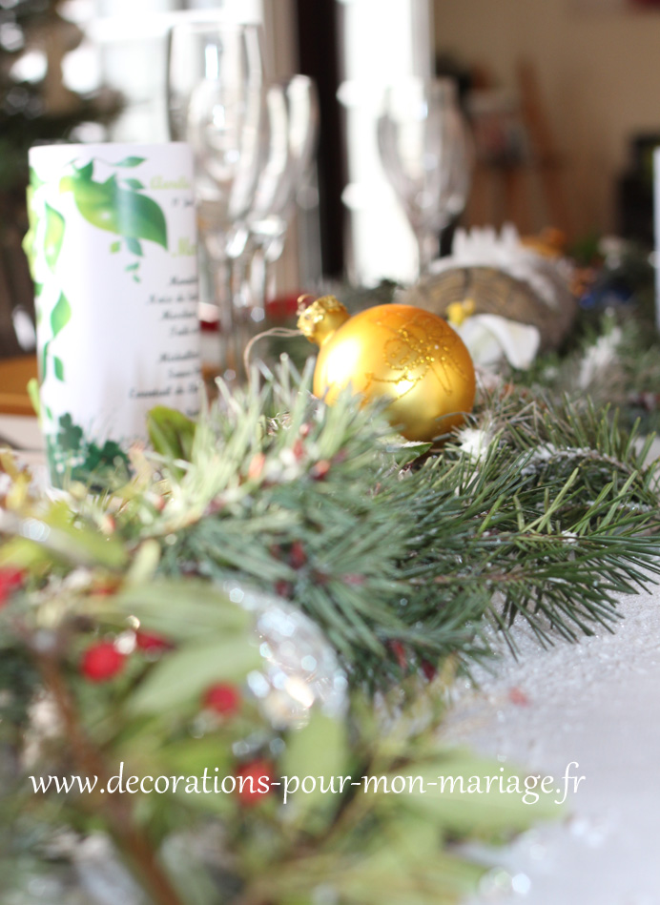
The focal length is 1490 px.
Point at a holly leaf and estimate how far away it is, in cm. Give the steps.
Pixel: (194, 673)
Endpoints: (129, 704), (255, 647)
Span in the image = √((255 − 129)² + (704 − 647)²) = 138 px
Actual span ≈ 3.6 cm
Depth = focal length × actual span ÷ span in the image = 1490 × 3.6 ÷ 138 = 38.9 cm
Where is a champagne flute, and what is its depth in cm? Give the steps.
Pixel: (219, 146)
Endpoints: (214, 23), (231, 378)
Span in the image = √((231 − 214)² + (378 − 23)²) = 355 px
Actual span ≈ 21.5 cm
Depth = focal length × actual span ÷ span in the image = 1490 × 21.5 ÷ 355 = 90.2 cm
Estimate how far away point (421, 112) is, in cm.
113.6
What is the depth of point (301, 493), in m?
0.451
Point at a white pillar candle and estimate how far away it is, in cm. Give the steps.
Pixel: (111, 295)
Endpoints: (105, 469), (119, 146)
Span in the image = √((119 − 105)² + (469 − 146)²) = 323 px
Actual span ≈ 13.2 cm
Depth = focal length × actual span ÷ span in the image = 1490 × 13.2 ÷ 323 = 60.9 cm
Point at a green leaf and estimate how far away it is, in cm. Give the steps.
Pixel: (183, 609)
Endpoints: (114, 598), (251, 620)
Span in the image = √((251 − 114)² + (620 − 598)²) = 139 px
Actual span ≈ 3.7 cm
Depth = focal length × actual span ÷ span in the image = 1490 × 3.7 ÷ 139 = 39.7 cm
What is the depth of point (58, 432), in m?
0.614
